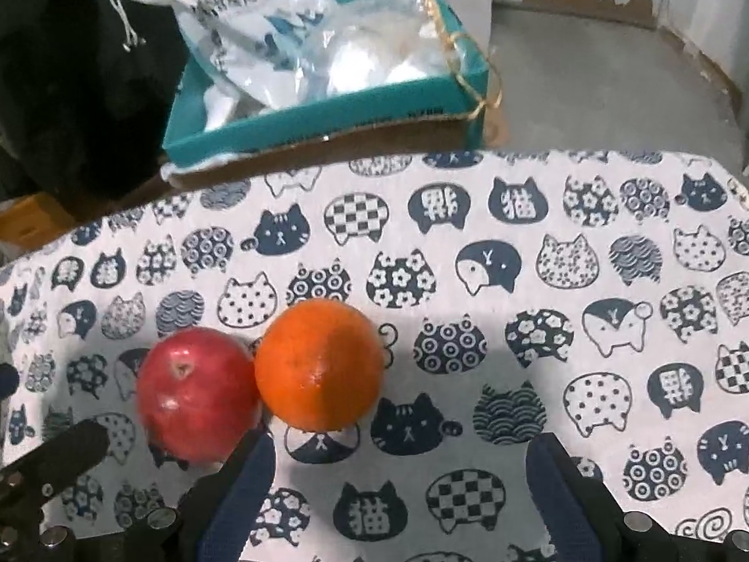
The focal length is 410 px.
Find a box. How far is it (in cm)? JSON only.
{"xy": [437, 99], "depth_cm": 35.9}
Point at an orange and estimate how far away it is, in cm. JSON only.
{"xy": [320, 358], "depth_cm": 17.6}
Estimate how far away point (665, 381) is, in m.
0.202
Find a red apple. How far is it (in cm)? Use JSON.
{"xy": [195, 381], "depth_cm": 17.2}
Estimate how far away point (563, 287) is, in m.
0.232
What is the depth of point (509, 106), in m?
0.851
